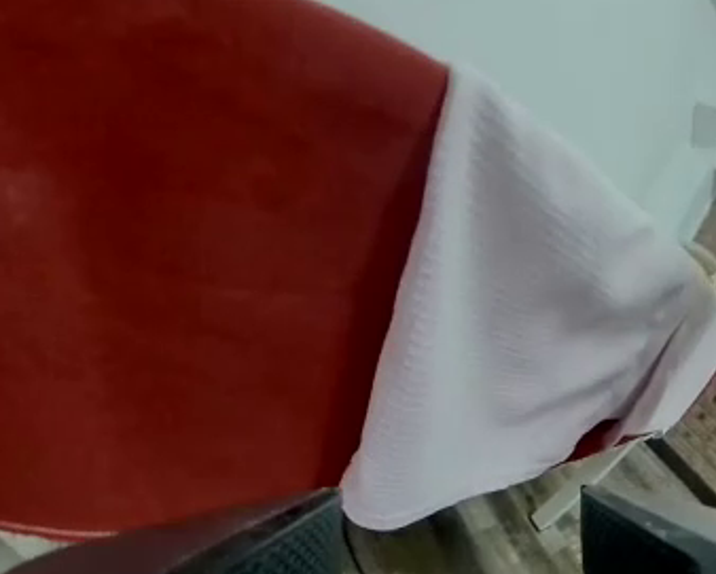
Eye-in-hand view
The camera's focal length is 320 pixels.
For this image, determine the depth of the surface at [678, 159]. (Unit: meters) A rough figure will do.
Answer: 1.02 meters or so.
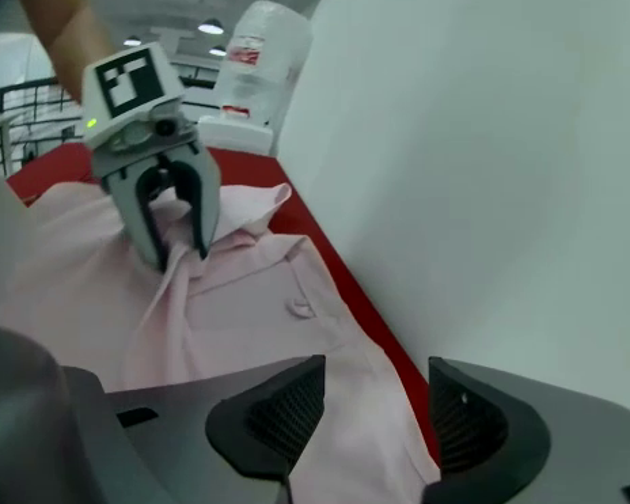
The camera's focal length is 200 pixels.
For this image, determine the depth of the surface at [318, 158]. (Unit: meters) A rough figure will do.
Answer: 0.45 meters or so.
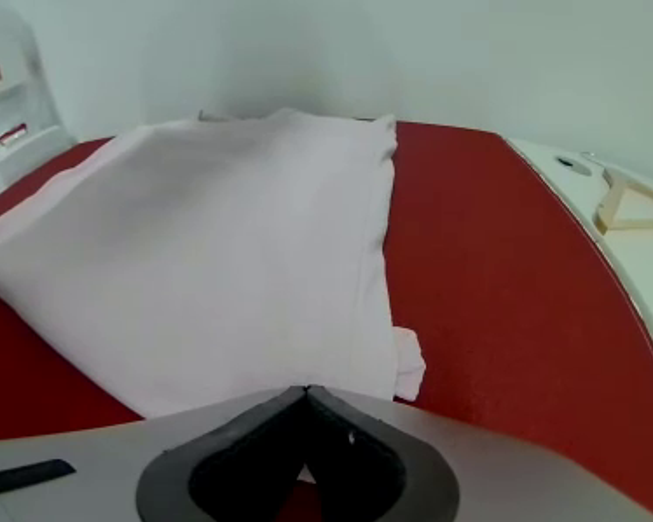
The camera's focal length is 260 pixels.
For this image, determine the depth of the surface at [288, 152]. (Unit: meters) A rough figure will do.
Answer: 0.30 meters or so.
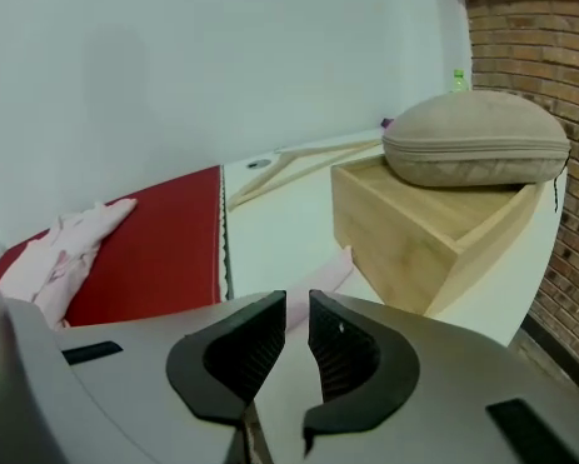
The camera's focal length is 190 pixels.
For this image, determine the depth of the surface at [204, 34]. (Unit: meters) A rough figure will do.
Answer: 0.31 meters or so.
